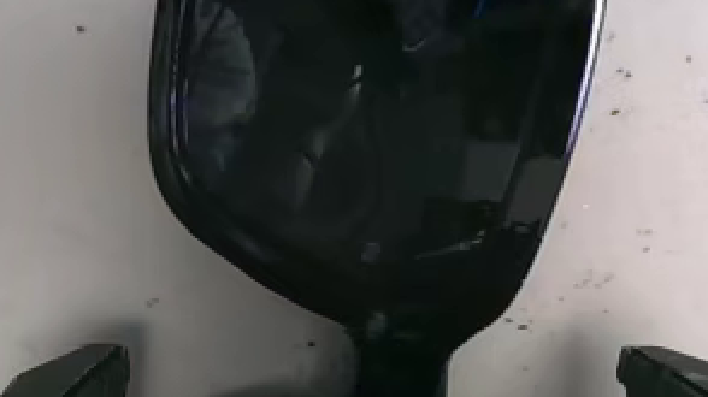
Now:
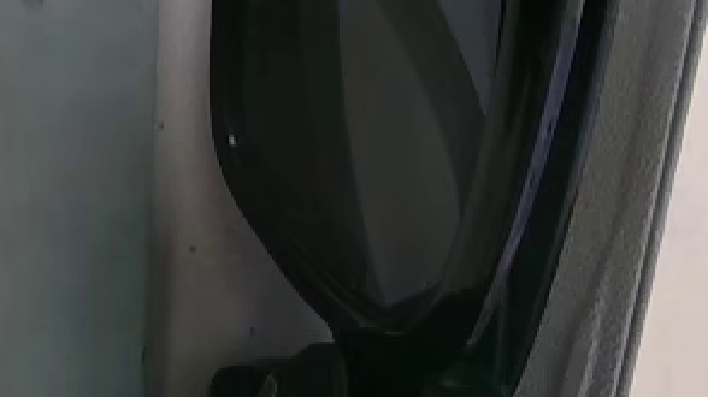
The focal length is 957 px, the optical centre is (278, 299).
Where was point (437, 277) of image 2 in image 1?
moved
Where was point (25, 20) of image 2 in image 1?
out of view
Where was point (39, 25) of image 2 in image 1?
out of view
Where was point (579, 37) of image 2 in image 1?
on the gripper
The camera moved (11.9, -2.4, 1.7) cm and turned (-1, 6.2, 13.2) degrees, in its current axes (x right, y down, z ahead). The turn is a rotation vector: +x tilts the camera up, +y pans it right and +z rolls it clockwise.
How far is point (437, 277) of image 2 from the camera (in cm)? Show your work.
In image 1: it moved, so can't triangulate
Depth by eye ~ 11.1 cm
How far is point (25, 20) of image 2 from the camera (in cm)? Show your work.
In image 1: out of view, so can't triangulate
Depth by eye ~ 11.3 cm
